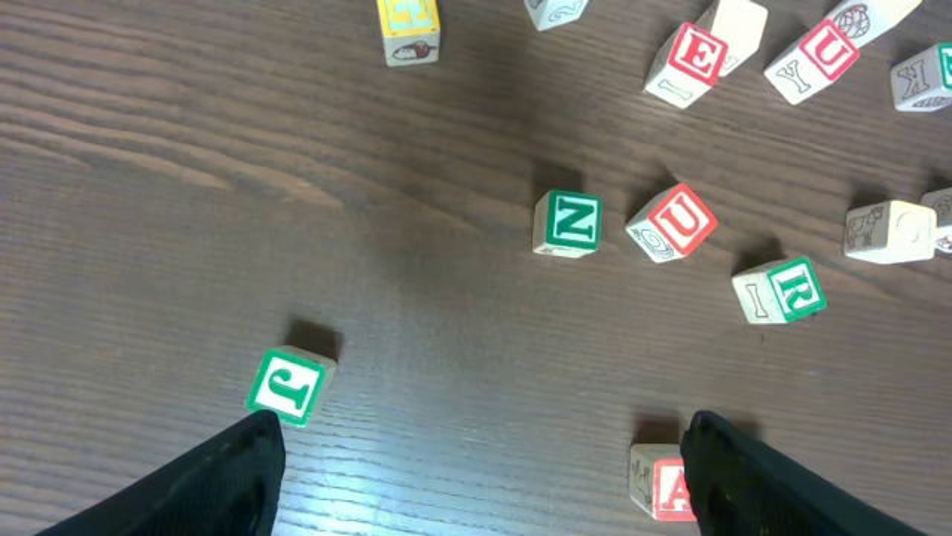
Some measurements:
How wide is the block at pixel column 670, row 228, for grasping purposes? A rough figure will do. 4 cm
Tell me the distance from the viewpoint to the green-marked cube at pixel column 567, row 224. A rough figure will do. 25 cm
